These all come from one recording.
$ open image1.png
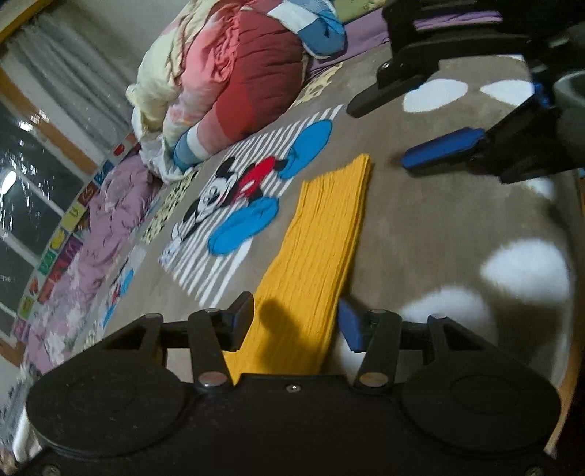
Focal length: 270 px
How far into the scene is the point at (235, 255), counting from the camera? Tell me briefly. Close to 27.3cm.
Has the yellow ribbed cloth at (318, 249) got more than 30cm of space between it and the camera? No.
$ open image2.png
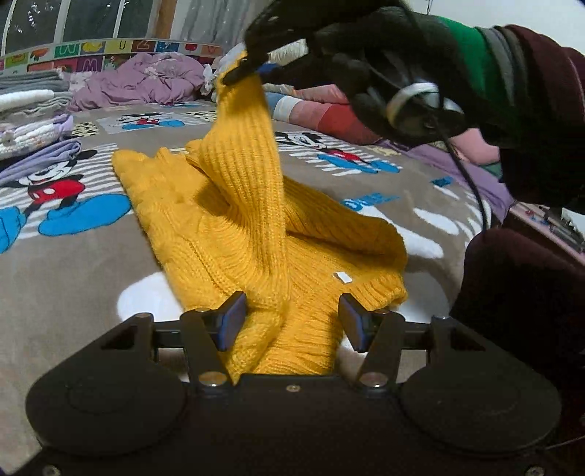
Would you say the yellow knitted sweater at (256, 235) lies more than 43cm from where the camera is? No.
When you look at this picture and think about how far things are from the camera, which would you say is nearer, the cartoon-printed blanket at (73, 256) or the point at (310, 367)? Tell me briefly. the point at (310, 367)
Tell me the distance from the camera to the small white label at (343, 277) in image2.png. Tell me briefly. 19.7cm.
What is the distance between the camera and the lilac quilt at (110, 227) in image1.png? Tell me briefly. I'd say 123.2cm.
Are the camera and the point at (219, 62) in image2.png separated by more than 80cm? Yes.
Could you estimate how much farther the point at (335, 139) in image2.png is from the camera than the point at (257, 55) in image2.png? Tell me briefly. Approximately 60.8cm.
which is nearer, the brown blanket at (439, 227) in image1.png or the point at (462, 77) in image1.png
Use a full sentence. The brown blanket at (439, 227) in image1.png is the nearer one.
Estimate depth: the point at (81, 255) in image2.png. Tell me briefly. 17.2cm, roughly.
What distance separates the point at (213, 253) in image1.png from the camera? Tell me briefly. That's 31.6cm.
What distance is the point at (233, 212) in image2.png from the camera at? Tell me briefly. 23.1cm.
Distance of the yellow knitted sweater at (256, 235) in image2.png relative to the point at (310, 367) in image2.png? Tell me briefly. Approximately 10.6cm.
